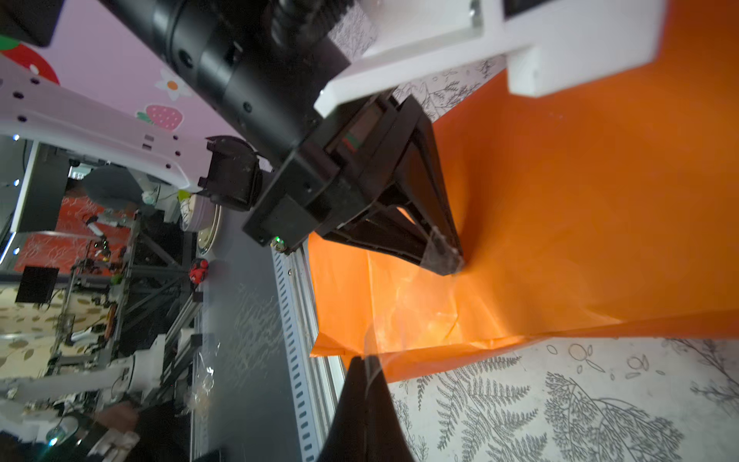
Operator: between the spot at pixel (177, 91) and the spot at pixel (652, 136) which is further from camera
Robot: The spot at pixel (177, 91)
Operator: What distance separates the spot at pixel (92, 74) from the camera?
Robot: 19.3 in
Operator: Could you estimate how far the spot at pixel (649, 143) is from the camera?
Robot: 4.2 in
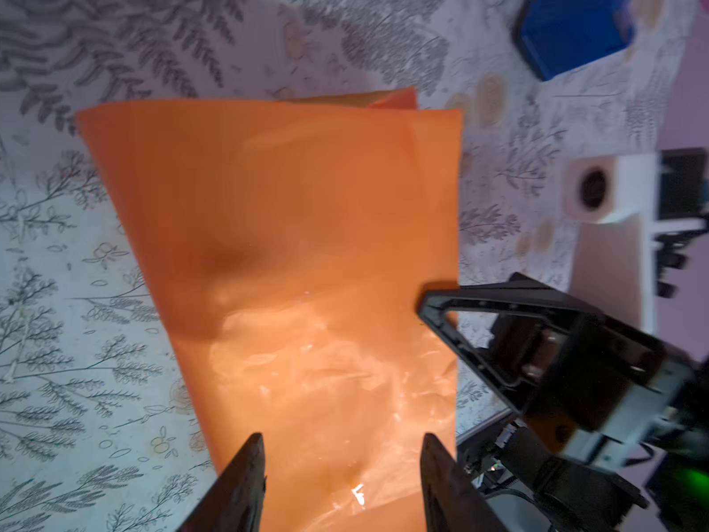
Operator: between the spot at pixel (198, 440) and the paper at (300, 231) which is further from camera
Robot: The spot at pixel (198, 440)
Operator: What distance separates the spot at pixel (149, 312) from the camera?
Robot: 6.7 in
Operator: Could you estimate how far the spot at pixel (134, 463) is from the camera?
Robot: 7.4 in
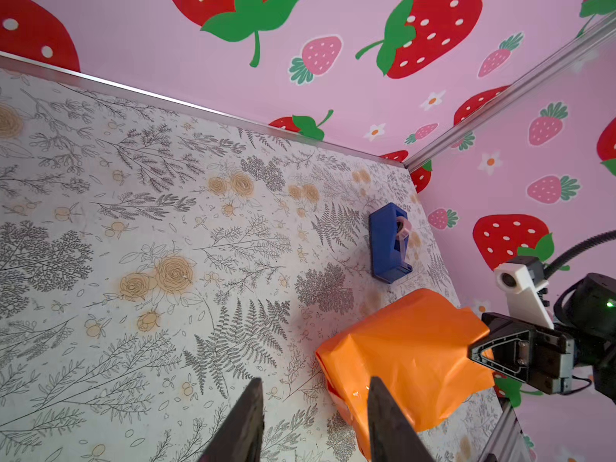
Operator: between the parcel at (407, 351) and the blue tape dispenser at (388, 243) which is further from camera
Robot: The blue tape dispenser
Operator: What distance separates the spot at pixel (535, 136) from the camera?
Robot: 24.6 in
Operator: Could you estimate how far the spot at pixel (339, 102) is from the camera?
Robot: 21.3 in
